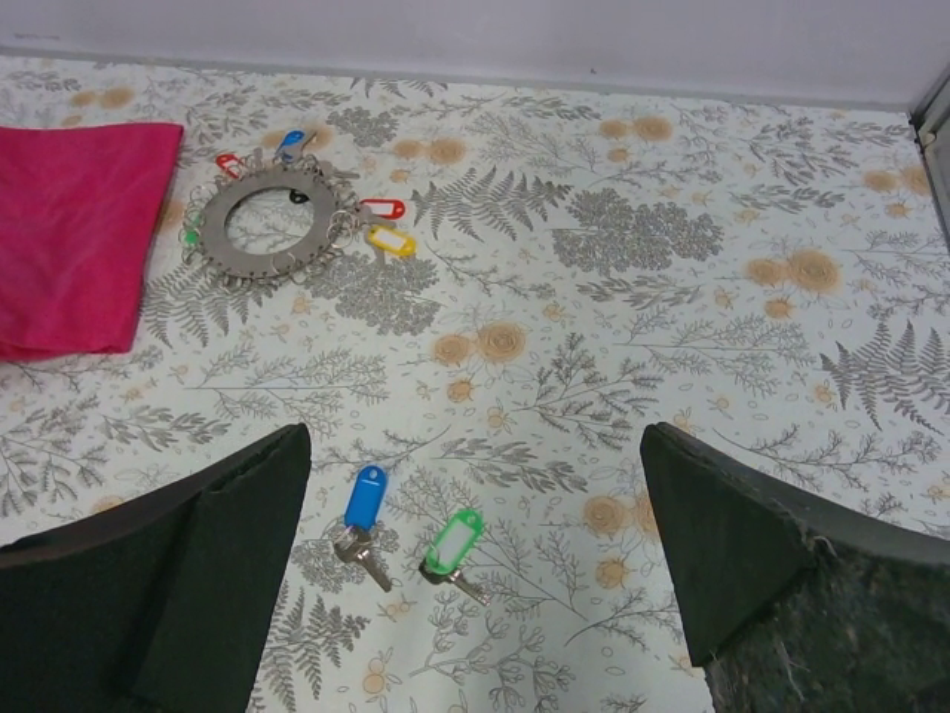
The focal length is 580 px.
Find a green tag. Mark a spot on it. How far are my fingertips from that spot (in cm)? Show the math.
Where the fingertips would meet: at (477, 435), depth ~ 14.9 cm
Green tag: at (456, 538), depth ~ 40.0 cm
Ahead = object depth - fingertip depth = 40.0 - 14.9 = 25.1 cm
Right of the fingertips ~ -1.6 cm
Down from the fingertips ~ 10.2 cm
Distance = sqrt(ahead**2 + right**2 + down**2) = sqrt(25.1**2 + (-1.6)**2 + 10.2**2) = 27.1 cm
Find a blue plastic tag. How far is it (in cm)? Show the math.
Pixel: (364, 505)
Opposite edges: (357, 526), (376, 467)
Span in pixels = sqrt((376 - 357)**2 + (526 - 467)**2) = 62 px
True span ~ 4.3 cm
Distance from the camera = focal length * true span / span in pixels = 580 * 4.3 / 62 = 40.2 cm
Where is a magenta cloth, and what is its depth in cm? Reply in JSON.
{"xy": [80, 189], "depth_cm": 57.0}
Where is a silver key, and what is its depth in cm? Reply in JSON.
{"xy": [358, 553], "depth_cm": 39.9}
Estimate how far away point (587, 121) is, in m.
0.613
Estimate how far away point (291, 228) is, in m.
0.555
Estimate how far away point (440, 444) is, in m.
0.438
